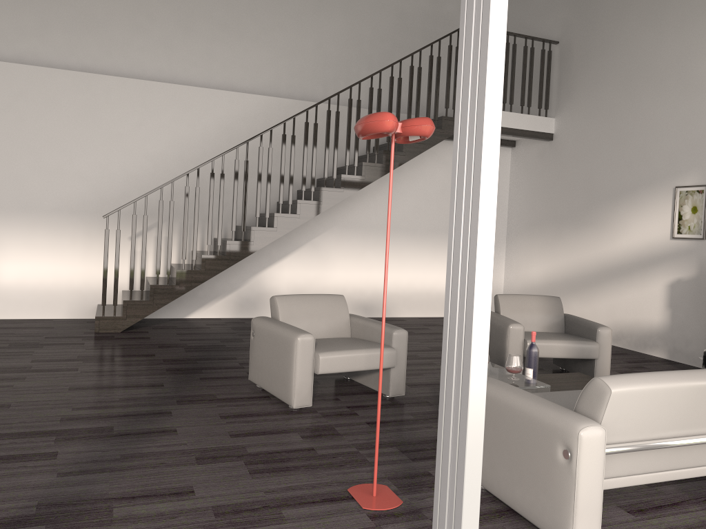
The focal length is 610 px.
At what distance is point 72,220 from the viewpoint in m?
7.41

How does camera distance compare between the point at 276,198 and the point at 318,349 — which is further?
the point at 276,198

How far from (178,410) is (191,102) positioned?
4888mm

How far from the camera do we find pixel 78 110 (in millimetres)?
7396

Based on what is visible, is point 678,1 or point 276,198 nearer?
point 678,1

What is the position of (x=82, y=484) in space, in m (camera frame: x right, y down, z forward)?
(-1.27, 1.15, 2.87)

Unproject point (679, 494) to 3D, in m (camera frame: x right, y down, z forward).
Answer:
(1.66, 1.29, 3.11)

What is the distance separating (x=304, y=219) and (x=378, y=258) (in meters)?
1.83

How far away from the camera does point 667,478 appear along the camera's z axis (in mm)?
2758

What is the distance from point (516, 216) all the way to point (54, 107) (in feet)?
21.6

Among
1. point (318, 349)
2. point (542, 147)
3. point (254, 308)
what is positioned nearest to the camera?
point (318, 349)

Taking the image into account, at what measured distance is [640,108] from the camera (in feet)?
23.9

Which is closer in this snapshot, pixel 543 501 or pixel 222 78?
pixel 543 501

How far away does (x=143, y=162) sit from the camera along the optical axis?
25.2 ft

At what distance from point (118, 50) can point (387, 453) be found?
23.5ft

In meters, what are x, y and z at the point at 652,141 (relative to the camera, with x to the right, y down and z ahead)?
(3.49, -1.16, 7.11)

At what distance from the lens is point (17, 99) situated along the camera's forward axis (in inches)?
282

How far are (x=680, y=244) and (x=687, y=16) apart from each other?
2522mm

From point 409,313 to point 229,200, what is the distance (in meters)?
3.14

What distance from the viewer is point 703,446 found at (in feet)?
9.15

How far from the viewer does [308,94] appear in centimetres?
946

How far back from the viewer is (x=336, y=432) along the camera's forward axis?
380 cm

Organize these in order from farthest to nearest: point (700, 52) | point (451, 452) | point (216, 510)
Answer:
point (700, 52) → point (216, 510) → point (451, 452)
